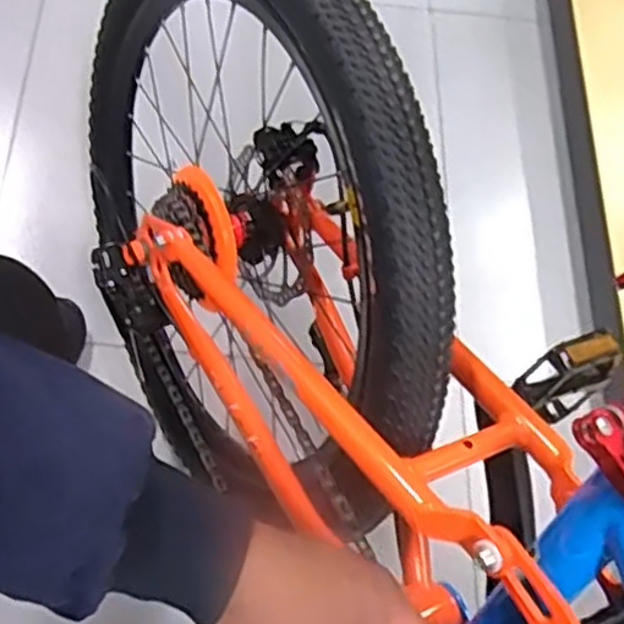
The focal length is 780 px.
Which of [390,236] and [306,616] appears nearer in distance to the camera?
[306,616]

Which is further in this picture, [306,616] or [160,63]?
[160,63]

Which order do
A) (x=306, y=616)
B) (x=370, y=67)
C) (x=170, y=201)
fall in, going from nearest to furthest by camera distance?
(x=306, y=616) < (x=370, y=67) < (x=170, y=201)

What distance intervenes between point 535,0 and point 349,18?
2.735ft

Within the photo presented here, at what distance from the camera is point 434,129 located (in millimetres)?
1033

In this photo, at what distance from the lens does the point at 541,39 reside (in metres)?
1.17

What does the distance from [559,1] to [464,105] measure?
279 mm

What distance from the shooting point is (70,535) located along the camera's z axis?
333 millimetres

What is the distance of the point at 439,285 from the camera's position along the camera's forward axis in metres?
0.48

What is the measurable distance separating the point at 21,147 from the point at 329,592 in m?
0.79

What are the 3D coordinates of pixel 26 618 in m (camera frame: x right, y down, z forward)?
(-0.292, 0.310, 0.794)

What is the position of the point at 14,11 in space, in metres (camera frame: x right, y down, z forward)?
(-0.445, -0.451, 1.094)

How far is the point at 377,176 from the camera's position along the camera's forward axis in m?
0.46

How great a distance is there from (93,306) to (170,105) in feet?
1.05

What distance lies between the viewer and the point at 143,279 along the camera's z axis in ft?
2.33

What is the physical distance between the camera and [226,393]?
0.61 meters

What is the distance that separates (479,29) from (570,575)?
0.89 metres

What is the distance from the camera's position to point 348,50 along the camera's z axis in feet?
1.50

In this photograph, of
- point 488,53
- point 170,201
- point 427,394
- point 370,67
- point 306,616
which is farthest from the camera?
point 488,53

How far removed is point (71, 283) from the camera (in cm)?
94.6

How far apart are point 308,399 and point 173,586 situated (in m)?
0.16

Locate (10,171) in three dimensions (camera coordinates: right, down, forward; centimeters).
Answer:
(-38.7, -18.0, 95.5)

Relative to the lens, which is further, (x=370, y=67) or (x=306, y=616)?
(x=370, y=67)
